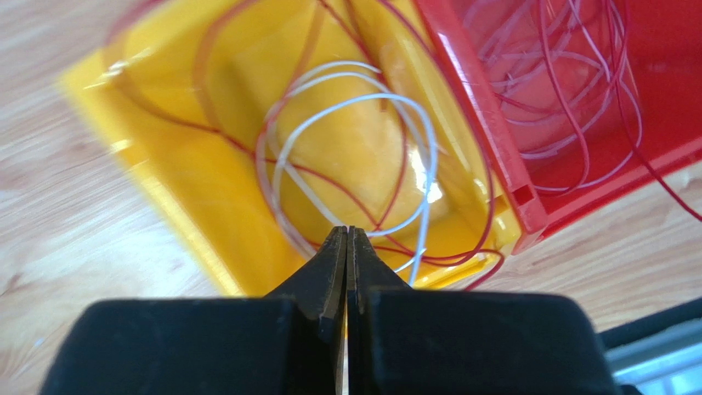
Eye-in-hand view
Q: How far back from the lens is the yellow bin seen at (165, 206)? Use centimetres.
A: The yellow bin seen at (165, 206) sits about 13.5 centimetres away.
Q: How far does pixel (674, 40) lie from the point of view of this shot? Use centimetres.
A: Maybe 16.5 centimetres.
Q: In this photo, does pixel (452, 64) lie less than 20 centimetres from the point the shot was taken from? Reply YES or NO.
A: YES
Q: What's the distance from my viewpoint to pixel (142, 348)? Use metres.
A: About 0.032 metres.
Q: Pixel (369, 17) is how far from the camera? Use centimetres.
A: Roughly 14.2 centimetres from the viewpoint.
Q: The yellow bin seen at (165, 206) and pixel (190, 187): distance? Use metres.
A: 0.014 metres
